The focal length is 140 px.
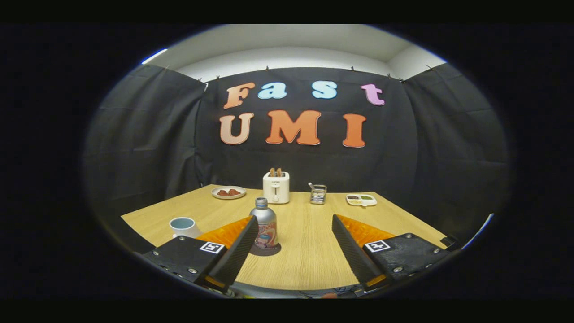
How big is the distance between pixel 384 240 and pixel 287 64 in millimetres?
1568

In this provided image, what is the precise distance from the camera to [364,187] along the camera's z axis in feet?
3.052

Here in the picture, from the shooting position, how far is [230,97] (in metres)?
1.071

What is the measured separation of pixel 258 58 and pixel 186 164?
145.5 centimetres

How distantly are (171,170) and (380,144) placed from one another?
1.650 m

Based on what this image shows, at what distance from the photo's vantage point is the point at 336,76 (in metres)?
0.921

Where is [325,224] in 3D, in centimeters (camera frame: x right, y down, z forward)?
(13.9, 28.3, 52.9)

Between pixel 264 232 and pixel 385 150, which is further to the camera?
pixel 385 150

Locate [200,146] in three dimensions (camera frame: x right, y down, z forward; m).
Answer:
(-0.810, -0.173, 1.093)

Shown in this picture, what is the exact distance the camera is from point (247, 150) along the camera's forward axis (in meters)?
1.056

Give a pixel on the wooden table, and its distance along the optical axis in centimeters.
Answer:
(309, 251), 34.7 centimeters

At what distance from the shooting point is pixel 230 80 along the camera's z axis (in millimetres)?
1066

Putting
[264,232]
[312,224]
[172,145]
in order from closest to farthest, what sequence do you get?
[264,232] → [312,224] → [172,145]

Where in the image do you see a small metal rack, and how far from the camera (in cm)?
[318, 194], 77.9 cm

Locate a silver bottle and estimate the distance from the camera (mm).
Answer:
[264, 224], 331 mm

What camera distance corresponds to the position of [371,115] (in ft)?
2.926

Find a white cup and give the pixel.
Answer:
(183, 227)

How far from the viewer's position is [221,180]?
110.8 cm

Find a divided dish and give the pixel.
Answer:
(361, 199)

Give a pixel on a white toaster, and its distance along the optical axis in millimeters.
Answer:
(276, 187), 740 millimeters

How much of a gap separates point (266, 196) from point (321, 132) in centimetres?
60.2

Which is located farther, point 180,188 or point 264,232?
point 180,188

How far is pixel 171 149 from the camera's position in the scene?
86.9 centimetres
